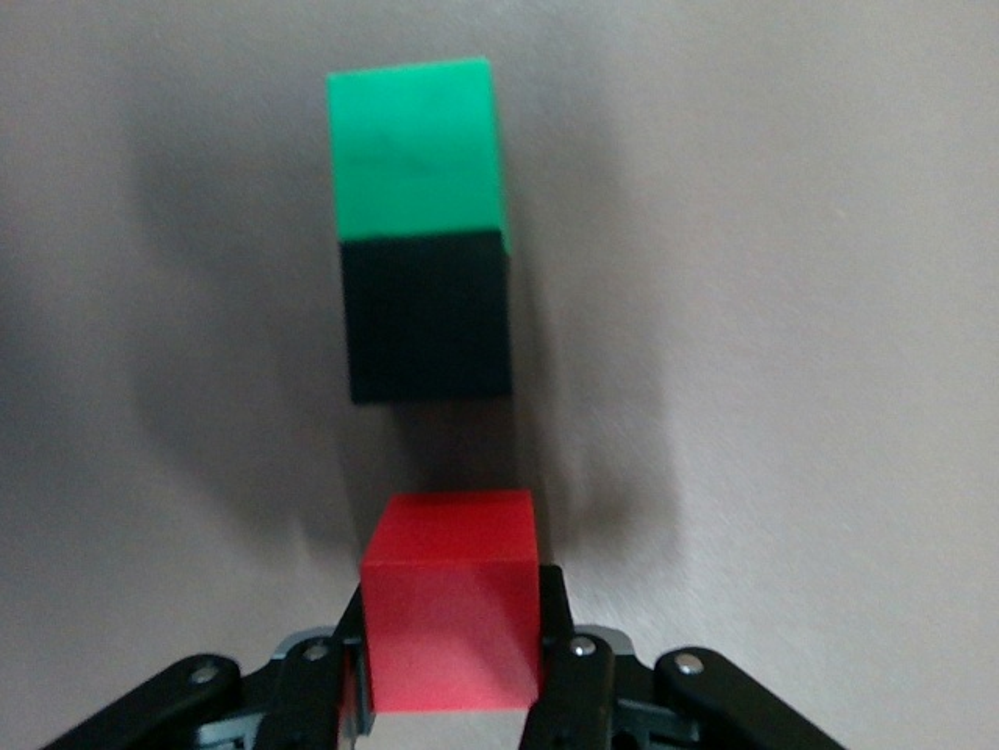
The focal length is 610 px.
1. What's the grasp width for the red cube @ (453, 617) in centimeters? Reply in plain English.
Somewhere near 3.5 cm.
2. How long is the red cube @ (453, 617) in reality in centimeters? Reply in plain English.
Maybe 5.0 cm.
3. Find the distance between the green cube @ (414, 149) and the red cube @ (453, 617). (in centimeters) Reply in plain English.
Straight line: 9.6 cm.
